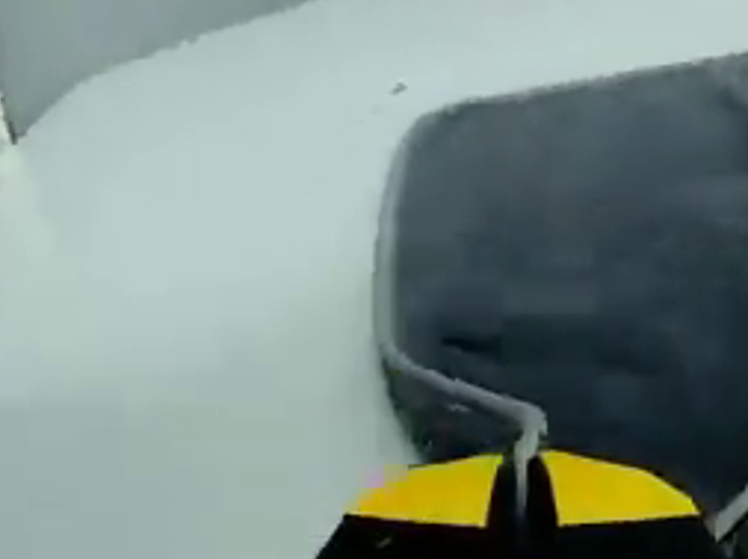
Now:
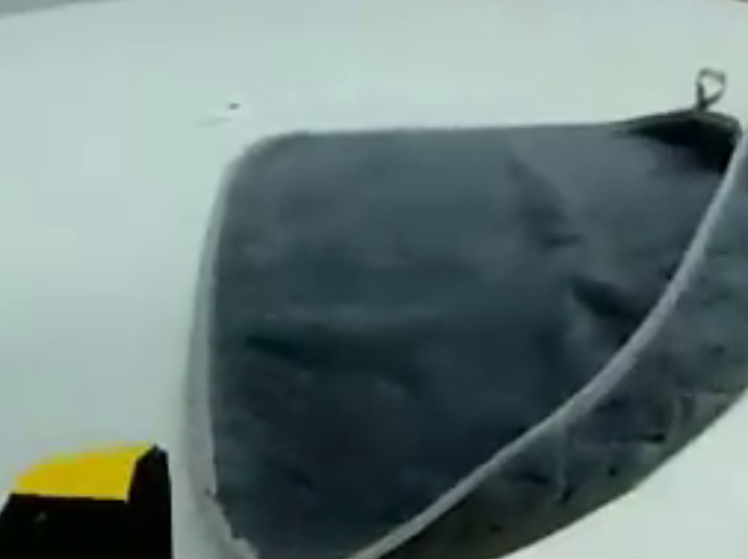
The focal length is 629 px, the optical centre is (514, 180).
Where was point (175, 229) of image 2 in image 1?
[349, 225]
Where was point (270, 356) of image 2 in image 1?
[474, 355]
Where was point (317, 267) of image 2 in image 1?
[520, 242]
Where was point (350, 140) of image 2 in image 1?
[537, 99]
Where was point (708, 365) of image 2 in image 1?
out of view
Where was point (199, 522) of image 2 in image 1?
out of view
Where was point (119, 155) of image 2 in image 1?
[281, 159]
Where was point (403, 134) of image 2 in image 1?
[595, 84]
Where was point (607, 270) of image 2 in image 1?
out of view
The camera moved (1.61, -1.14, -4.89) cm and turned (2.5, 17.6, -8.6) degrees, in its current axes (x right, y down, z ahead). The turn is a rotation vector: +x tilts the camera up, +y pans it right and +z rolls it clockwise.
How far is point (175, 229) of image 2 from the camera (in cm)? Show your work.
Same point in image 1: (349, 225)
Lens distortion: too large to triangulate
Depth by eye: about 30.1 cm
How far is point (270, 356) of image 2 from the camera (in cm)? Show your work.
Same point in image 1: (474, 355)
Lens distortion: too large to triangulate
Depth by eye: about 22.2 cm
